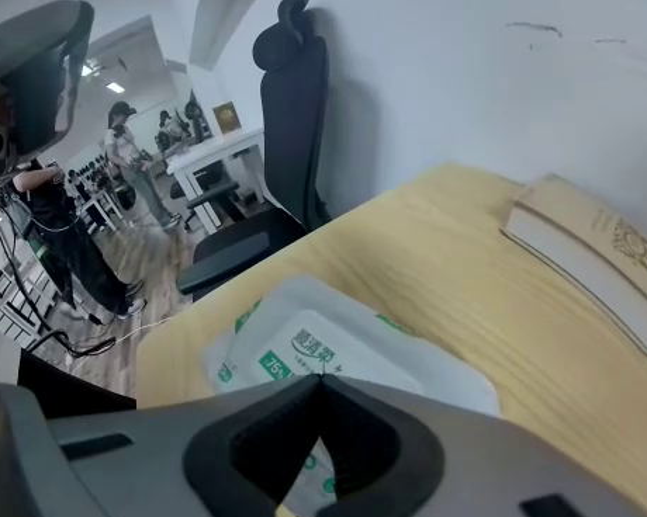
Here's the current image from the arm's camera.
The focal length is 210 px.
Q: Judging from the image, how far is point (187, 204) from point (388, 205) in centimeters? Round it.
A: I'd say 90 cm.
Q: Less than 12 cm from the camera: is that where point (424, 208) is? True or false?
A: false
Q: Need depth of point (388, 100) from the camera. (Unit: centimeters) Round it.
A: The camera is 43 cm from point (388, 100).
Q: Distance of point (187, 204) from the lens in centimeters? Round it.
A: I'd say 84 cm.
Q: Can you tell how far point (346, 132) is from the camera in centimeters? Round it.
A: 61 cm from the camera.
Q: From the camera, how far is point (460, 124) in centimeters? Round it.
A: About 32 cm.
